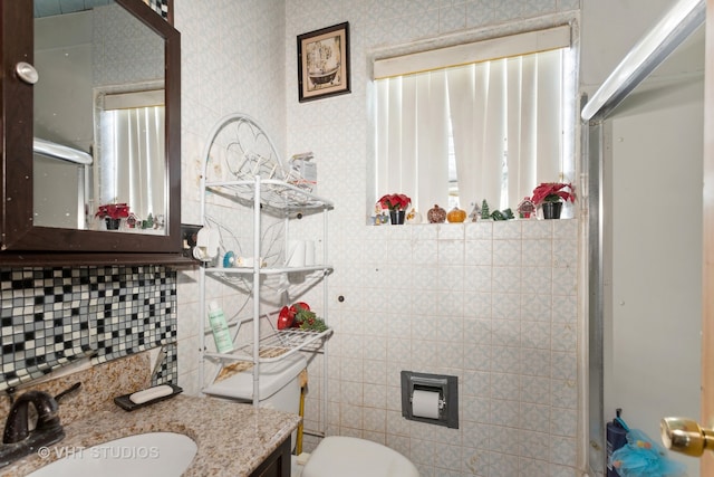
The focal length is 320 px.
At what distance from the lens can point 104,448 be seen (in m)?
0.74

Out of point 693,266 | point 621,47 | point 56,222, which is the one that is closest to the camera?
point 56,222

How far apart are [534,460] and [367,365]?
0.83 meters

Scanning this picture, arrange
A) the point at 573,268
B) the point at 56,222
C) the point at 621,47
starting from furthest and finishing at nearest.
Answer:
the point at 573,268 > the point at 621,47 > the point at 56,222

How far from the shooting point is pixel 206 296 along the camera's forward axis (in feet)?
4.07

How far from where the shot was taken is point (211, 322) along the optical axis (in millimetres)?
1197

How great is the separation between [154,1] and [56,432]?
4.02ft

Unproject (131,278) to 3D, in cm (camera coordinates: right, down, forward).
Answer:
(-67, 12, 95)

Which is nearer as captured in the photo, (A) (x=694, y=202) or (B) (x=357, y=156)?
(A) (x=694, y=202)

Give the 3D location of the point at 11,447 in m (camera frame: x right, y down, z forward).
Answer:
(-0.70, 0.42, 0.65)

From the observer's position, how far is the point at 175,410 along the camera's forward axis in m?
0.90

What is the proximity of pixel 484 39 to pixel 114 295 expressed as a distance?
1828mm

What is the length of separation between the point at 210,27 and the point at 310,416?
6.21 ft

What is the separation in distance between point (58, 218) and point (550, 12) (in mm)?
1914

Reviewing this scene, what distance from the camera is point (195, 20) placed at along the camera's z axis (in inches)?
47.0

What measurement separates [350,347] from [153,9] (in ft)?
5.21

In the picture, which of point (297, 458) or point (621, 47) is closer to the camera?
point (621, 47)

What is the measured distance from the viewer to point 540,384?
4.64 ft

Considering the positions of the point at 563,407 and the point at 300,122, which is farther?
the point at 300,122

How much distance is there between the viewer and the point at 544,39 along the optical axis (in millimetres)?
1448

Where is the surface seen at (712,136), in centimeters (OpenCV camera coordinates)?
(45, -13, 41)

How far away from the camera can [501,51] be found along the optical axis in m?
1.51

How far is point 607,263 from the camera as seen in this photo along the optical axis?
1.23 meters
